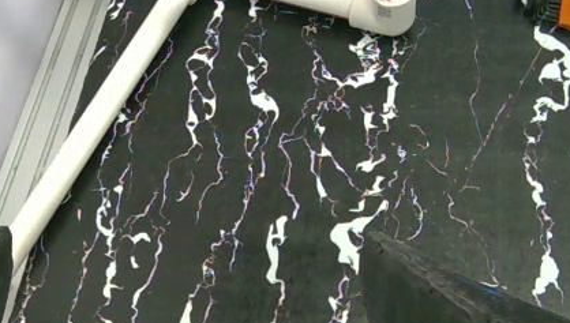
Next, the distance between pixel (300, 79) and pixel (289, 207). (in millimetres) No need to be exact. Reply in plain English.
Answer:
The estimated distance from pixel (289, 207) to pixel (300, 79) is 116 mm.
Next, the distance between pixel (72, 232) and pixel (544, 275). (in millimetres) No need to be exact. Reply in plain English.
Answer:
The estimated distance from pixel (544, 275) to pixel (72, 232) is 347 mm.
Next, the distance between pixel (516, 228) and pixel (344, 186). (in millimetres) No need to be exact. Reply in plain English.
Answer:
The estimated distance from pixel (344, 186) to pixel (516, 228) is 118 mm.
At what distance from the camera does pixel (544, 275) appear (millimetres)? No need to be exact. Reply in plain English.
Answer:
The z-distance from the camera to pixel (544, 275) is 407 mm.
